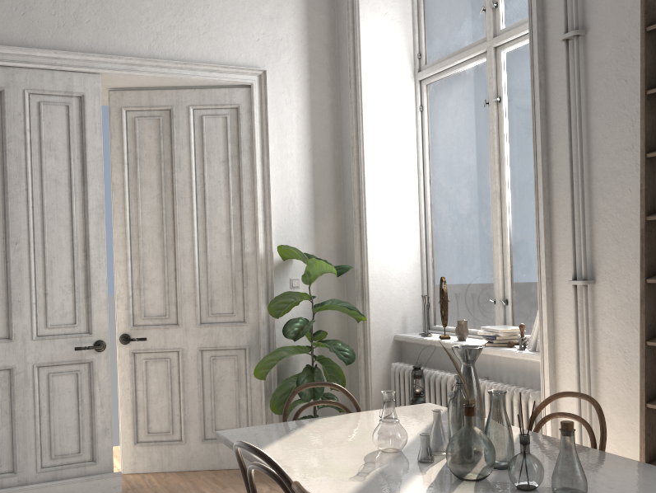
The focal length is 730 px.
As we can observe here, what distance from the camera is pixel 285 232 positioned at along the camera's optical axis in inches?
215

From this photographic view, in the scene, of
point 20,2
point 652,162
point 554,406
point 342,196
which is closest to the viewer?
point 652,162

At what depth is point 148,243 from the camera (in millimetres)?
5356

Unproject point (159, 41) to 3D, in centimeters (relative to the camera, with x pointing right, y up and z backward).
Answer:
(-117, 142, -510)

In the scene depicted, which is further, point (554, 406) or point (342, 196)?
point (342, 196)

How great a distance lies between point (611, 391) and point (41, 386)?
3459 mm

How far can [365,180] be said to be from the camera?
5359 mm

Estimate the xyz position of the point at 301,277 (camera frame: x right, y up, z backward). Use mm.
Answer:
(-186, -218, -5133)

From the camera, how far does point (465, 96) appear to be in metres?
5.09

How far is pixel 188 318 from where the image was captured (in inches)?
210

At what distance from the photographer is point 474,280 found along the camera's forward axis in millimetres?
5031

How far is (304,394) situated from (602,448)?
2427 mm

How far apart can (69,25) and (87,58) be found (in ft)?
0.79

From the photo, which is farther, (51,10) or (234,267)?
(234,267)

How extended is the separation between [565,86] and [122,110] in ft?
10.5

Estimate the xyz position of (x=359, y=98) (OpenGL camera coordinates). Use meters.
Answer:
(0.23, 1.08, -5.38)

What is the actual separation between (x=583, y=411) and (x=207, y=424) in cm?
287

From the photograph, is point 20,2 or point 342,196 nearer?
point 20,2

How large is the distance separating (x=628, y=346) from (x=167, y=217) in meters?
3.36

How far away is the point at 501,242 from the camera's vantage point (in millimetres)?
4728

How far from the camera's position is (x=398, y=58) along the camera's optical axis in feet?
18.1

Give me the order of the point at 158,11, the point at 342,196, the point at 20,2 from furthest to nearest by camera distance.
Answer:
the point at 342,196, the point at 158,11, the point at 20,2

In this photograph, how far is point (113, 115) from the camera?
5.35 m
